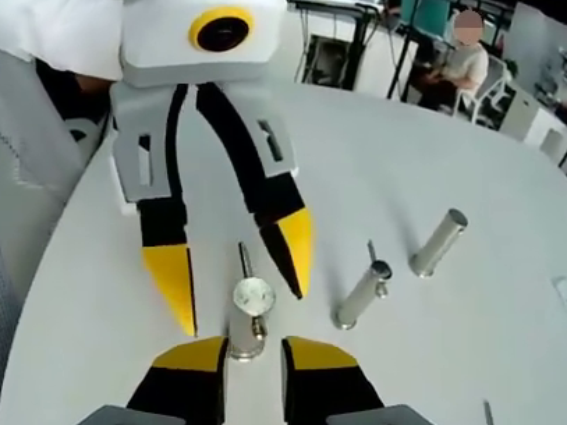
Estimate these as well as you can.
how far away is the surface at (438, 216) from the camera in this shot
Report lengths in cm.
30.3 centimetres

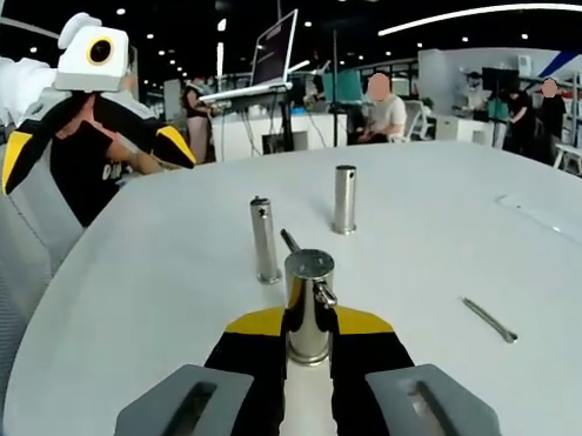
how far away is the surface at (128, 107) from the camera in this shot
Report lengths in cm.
18.3 centimetres

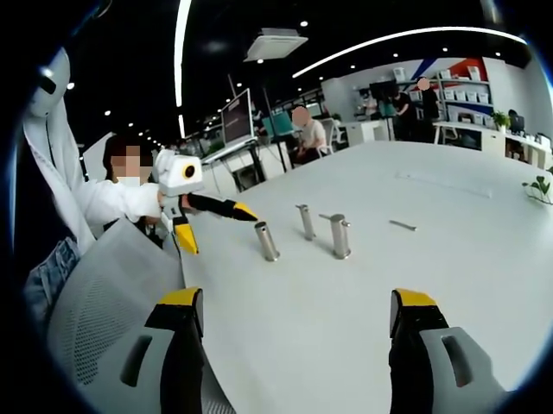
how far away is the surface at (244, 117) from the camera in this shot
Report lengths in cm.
75.4 centimetres

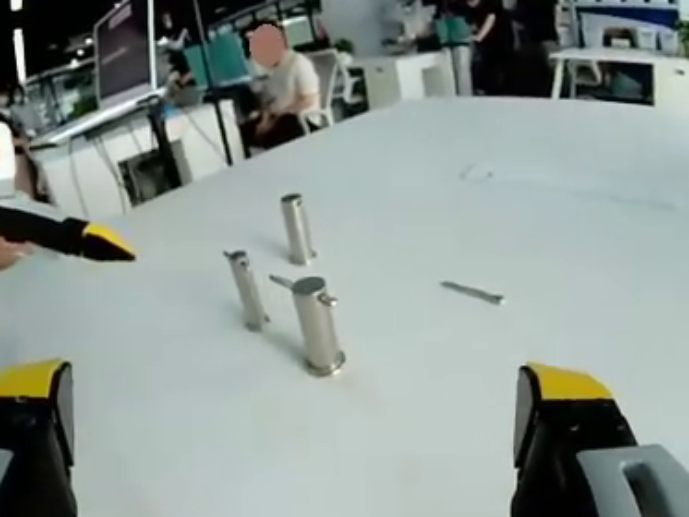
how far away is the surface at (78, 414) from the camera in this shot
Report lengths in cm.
21.2 centimetres

